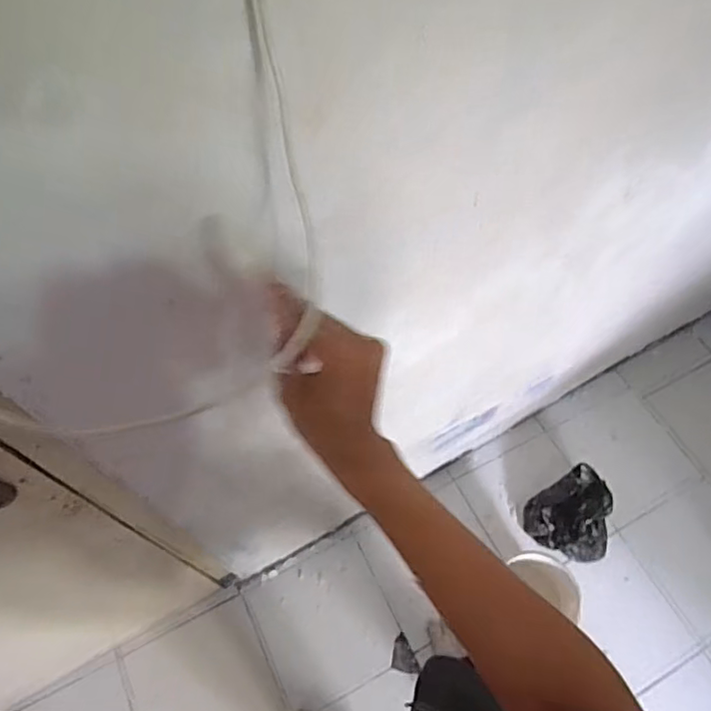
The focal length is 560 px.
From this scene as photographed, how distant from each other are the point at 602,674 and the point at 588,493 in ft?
3.75

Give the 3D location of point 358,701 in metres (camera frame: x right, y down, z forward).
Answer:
(0.008, 0.771, 1.255)

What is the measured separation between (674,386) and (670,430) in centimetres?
13.8

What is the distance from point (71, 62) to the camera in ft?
0.83

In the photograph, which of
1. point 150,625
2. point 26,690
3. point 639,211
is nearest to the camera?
point 639,211

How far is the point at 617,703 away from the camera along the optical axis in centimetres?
33.4

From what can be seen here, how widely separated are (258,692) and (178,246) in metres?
1.25

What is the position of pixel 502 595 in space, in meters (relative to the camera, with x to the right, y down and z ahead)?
(0.094, 0.154, 0.361)

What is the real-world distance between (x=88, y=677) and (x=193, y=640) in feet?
0.75

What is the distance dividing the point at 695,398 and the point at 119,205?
5.833 feet

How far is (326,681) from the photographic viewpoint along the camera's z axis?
1281 mm

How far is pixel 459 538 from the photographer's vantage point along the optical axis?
14.80 inches

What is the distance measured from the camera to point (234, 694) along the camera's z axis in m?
1.28

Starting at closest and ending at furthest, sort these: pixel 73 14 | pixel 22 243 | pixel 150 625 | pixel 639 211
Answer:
pixel 73 14
pixel 22 243
pixel 639 211
pixel 150 625

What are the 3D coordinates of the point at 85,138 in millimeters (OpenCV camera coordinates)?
(-135, -109, 282)

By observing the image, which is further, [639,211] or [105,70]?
[639,211]

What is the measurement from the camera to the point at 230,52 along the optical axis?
0.28 meters

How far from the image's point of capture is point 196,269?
1.274 ft

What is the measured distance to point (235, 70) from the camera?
0.959ft

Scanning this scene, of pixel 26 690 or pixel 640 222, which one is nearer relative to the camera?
pixel 640 222

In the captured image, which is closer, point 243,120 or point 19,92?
point 19,92

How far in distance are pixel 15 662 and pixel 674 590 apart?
57.22 inches

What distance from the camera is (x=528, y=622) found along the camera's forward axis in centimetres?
35.3
